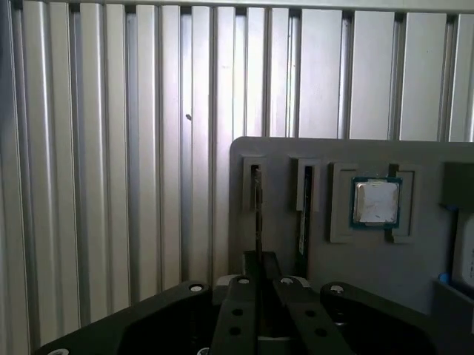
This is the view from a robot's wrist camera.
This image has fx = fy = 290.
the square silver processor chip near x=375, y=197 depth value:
20.5 cm
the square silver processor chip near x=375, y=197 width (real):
3.2 cm
